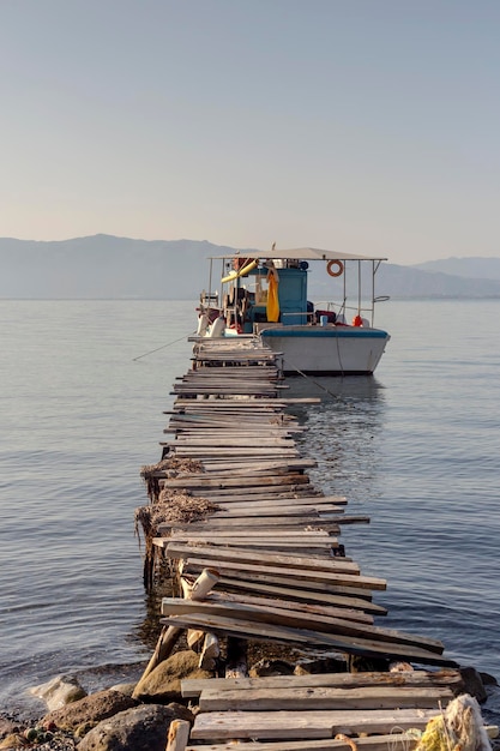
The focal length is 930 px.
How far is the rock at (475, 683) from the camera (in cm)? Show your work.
Endpoints: (469, 666), (479, 703)
Physical span ≈ 38.0 cm
Apparent span = sqrt((479 - 469)^2 + (703 - 666)^2) = 38 px
Distance from the camera = focal length * physical span / apparent span = 930 * 38.0 / 38 = 930.0 cm
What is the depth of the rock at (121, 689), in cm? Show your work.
Endpoints: (109, 687), (132, 695)
Physical span ≈ 23.6 cm
Apparent span = sqrt((132 - 109)^2 + (695 - 687)^2) = 24 px
Distance from the camera = focal length * physical span / apparent span = 930 * 23.6 / 24 = 914.5 cm
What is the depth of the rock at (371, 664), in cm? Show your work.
Endpoints: (347, 663), (388, 667)
Physical span ≈ 35.4 cm
Apparent span = sqrt((388 - 347)^2 + (667 - 663)^2) = 41 px
Distance from the camera = focal length * physical span / apparent span = 930 * 35.4 / 41 = 803.0 cm
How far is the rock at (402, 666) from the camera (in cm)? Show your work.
Endpoints: (388, 667), (413, 666)
Physical span ≈ 20.1 cm
Apparent span = sqrt((413 - 388)^2 + (667 - 666)^2) = 25 px
Distance from the camera = focal length * physical span / apparent span = 930 * 20.1 / 25 = 747.7 cm
